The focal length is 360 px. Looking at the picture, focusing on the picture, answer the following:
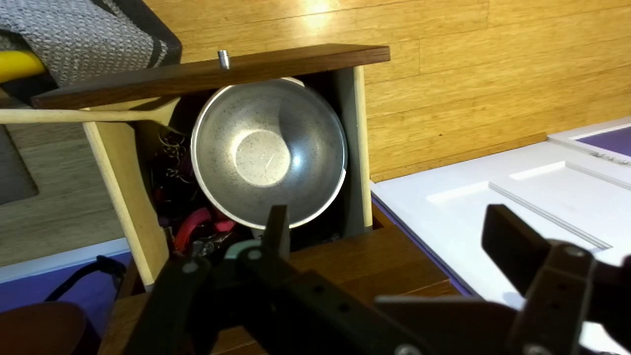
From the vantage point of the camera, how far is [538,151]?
1.690m

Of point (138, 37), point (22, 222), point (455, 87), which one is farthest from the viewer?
point (455, 87)

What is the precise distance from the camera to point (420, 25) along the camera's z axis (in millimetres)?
1389

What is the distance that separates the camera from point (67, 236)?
1.316 m

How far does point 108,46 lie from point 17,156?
52.3 centimetres

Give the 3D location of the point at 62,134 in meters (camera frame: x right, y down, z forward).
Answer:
(-0.855, -0.153, 1.211)

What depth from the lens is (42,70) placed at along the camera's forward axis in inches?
37.34

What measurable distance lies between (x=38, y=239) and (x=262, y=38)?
107.1 centimetres

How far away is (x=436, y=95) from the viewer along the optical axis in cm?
151.9

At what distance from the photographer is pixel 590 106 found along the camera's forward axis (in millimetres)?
1769

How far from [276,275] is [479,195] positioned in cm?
146.6

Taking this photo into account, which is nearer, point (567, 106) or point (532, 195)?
point (532, 195)

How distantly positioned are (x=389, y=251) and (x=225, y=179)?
23.3 centimetres

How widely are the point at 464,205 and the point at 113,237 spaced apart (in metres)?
1.334

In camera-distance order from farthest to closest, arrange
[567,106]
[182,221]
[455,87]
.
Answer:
1. [567,106]
2. [455,87]
3. [182,221]

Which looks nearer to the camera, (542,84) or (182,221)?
(182,221)

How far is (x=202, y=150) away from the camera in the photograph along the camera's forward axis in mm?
442

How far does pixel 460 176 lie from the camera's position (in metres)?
1.575

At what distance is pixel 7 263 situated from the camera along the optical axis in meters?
1.287

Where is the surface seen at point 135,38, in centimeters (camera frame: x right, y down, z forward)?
(-53.7, -41.8, 106.9)

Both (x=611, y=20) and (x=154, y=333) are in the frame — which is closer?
(x=154, y=333)

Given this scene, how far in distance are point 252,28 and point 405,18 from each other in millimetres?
577

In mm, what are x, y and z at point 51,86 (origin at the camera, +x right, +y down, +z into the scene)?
(-781, -276, 1062)
